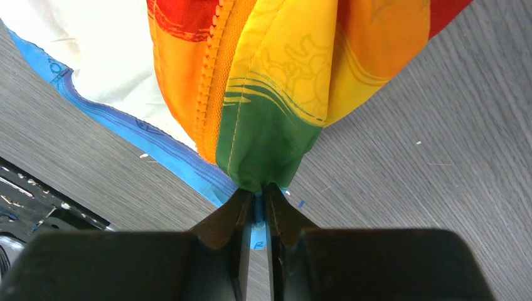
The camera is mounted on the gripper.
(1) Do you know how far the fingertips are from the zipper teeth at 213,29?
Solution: approx. 3.4 inches
